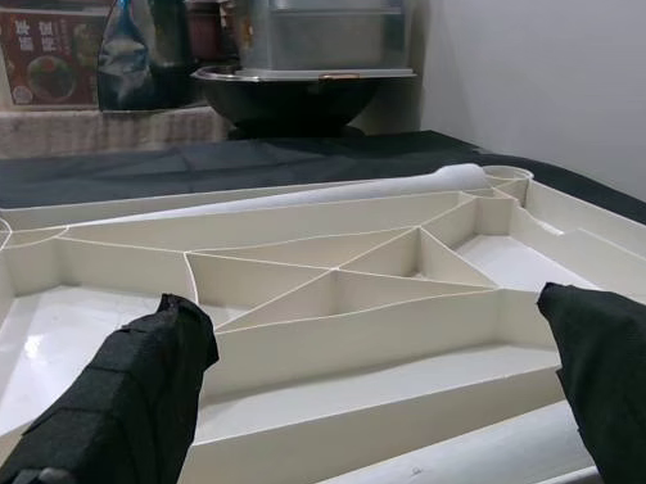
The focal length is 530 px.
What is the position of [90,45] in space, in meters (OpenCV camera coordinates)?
(-0.467, -0.395, 1.077)

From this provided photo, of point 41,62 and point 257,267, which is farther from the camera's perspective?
point 41,62

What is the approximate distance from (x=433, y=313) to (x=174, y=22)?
3.530 ft

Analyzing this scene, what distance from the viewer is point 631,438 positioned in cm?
7.3

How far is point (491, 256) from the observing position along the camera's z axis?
393 millimetres

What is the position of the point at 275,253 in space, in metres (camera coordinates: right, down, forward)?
(-0.031, 0.008, 0.342)

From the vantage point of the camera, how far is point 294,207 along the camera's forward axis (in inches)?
15.73

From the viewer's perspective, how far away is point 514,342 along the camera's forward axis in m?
0.271

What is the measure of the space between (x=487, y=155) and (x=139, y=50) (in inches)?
30.35

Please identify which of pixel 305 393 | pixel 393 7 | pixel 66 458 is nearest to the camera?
pixel 66 458

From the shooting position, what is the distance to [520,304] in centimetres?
27.2

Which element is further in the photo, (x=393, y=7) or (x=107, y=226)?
(x=393, y=7)

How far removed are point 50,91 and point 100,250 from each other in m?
0.921

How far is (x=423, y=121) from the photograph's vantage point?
3.022 feet

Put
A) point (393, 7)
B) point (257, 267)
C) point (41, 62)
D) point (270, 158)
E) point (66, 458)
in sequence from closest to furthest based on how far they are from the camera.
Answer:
point (66, 458)
point (257, 267)
point (270, 158)
point (393, 7)
point (41, 62)

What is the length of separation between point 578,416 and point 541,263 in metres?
0.313

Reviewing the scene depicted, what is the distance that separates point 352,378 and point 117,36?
103.2cm

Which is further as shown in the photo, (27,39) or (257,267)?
(27,39)

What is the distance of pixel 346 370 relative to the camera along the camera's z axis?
261mm

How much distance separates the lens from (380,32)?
88.8cm

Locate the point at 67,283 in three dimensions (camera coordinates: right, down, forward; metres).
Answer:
(-0.167, 0.027, 0.345)

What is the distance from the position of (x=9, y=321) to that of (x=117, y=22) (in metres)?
0.917

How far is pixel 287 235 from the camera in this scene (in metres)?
0.394
